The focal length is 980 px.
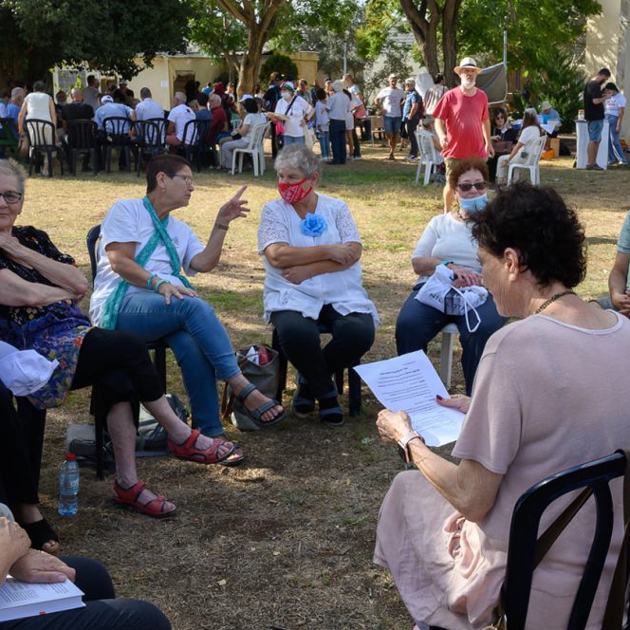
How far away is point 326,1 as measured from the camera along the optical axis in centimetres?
3266

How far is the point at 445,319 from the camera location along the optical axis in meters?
5.29

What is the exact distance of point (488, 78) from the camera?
18.0 meters

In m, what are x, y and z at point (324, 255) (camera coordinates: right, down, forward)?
(0.05, -0.32, 5.37)

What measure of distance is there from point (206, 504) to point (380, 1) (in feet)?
71.7

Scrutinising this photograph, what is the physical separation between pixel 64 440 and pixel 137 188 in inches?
420

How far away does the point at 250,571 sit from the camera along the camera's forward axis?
12.3 feet

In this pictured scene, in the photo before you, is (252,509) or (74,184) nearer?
(252,509)

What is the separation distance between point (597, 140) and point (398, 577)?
17559 mm

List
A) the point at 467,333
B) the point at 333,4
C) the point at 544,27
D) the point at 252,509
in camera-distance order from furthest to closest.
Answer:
the point at 333,4
the point at 544,27
the point at 467,333
the point at 252,509

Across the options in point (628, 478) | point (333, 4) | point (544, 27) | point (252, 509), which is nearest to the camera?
point (628, 478)

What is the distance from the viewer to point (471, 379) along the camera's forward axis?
5.11m

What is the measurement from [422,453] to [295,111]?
16617 millimetres

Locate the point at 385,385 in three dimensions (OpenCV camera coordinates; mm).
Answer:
(215, 215, 2946)

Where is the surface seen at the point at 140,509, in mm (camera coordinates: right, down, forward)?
(-746, 841, 4249)

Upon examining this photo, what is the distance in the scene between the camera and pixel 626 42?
24.8 metres

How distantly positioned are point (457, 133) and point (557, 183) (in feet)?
15.2

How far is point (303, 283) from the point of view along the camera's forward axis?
542 cm

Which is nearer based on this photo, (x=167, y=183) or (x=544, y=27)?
(x=167, y=183)

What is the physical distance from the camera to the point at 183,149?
1837 cm

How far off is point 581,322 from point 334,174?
16458 mm

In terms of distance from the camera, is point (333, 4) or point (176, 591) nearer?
point (176, 591)

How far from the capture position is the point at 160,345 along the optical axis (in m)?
5.09
